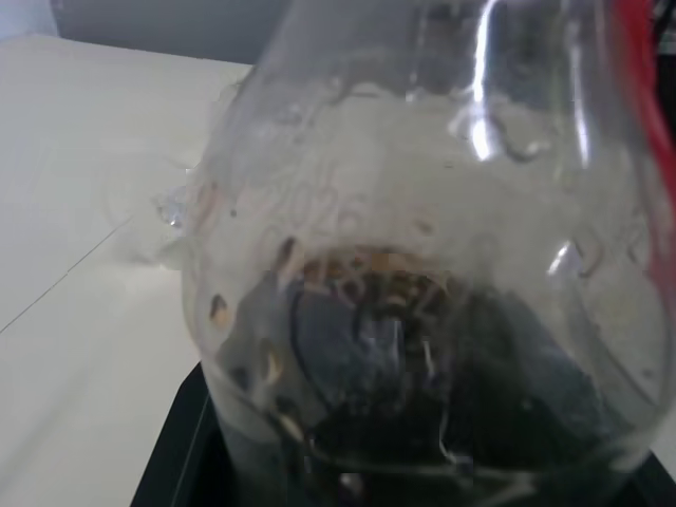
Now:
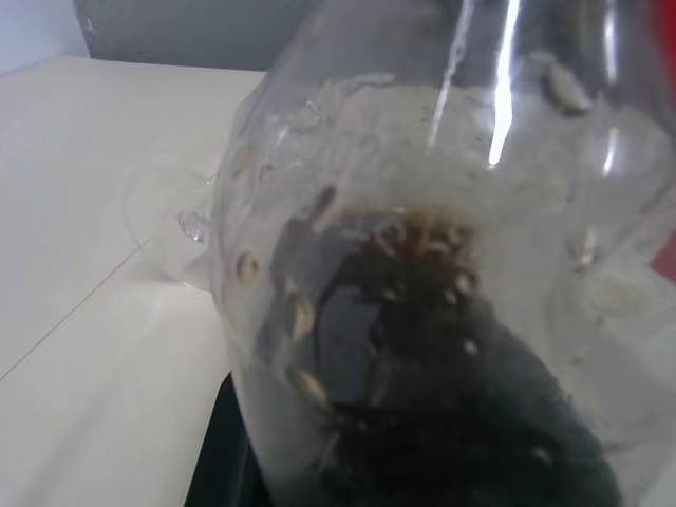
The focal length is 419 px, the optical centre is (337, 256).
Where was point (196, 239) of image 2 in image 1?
[173, 224]
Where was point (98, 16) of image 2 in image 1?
out of view
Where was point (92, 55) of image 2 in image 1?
[61, 34]
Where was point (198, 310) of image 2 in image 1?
[173, 290]
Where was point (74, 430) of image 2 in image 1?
[54, 398]
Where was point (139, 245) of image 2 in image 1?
[116, 228]
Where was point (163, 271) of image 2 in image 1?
[139, 254]
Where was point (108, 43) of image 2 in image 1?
[79, 24]
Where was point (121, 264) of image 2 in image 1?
[98, 246]
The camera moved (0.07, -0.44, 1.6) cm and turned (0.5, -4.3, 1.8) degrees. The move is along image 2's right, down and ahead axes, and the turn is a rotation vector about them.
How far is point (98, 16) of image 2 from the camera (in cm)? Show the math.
Match in image 1: out of view, so can't triangulate
Depth ≈ 61.4 cm
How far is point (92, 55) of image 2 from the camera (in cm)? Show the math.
Match in image 1: (61, 34)
Lens distortion: small
Without the rotation = (61, 34) rotated by (-0.5, 4.3, -1.8) degrees = (99, 56)
Parallax in x = 99 - 92 = 7 px, too small to triangulate
Depth ≈ 65.0 cm
